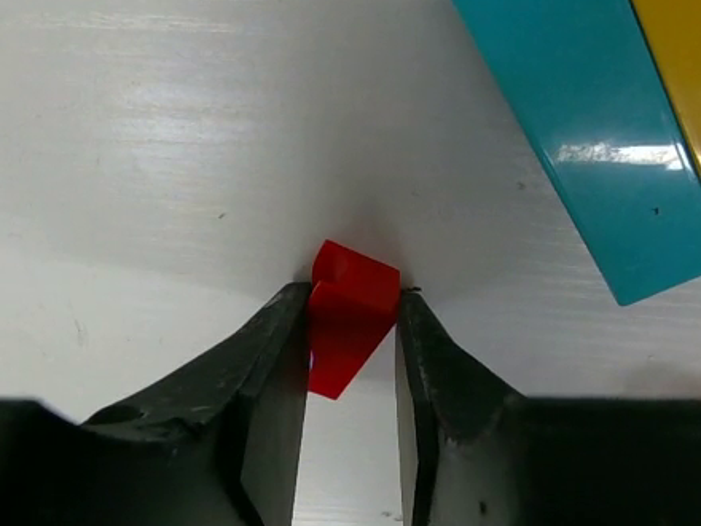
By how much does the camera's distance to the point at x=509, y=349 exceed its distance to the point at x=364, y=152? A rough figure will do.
0.03 metres.
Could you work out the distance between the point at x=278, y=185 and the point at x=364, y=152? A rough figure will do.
0.02 metres.
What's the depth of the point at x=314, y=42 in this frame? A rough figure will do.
0.11 metres.
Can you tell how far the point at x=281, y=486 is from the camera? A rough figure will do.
0.11 metres.
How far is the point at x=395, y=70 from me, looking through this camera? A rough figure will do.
0.12 metres.
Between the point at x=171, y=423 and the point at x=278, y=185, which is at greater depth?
The point at x=278, y=185.
